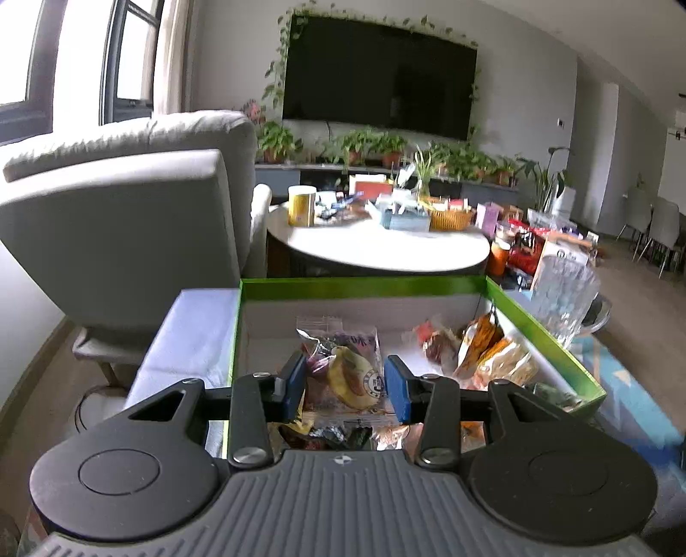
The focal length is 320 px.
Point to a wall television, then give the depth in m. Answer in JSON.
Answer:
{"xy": [377, 77], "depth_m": 2.082}

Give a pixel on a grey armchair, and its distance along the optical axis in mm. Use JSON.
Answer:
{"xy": [129, 206], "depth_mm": 410}

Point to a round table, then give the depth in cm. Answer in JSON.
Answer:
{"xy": [386, 249], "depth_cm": 83.5}

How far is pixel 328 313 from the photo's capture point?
1.042 feet

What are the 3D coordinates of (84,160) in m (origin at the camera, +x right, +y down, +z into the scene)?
(-0.447, -0.220, 0.390)

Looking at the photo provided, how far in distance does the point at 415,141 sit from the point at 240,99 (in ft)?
4.681

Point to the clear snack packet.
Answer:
(343, 364)

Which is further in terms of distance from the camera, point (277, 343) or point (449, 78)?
point (449, 78)

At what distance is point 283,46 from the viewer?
186.6 cm

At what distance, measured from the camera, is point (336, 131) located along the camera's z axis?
7.538ft

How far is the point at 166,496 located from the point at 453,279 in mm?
334

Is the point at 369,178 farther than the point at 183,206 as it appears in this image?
Yes

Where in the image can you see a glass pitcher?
[562,296]

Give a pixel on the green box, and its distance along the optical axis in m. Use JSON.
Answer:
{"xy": [365, 286], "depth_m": 0.314}

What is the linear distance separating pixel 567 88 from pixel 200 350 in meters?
3.832

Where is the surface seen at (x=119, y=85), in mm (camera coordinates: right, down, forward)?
(-1312, -1189, 1265)

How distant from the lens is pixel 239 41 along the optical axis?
1791 mm

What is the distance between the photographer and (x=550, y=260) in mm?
336

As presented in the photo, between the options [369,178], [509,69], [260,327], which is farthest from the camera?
[509,69]

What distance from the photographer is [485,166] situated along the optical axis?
2369mm

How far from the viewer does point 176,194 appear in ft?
1.359

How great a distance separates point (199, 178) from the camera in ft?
1.325

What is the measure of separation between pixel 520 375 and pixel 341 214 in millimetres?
906
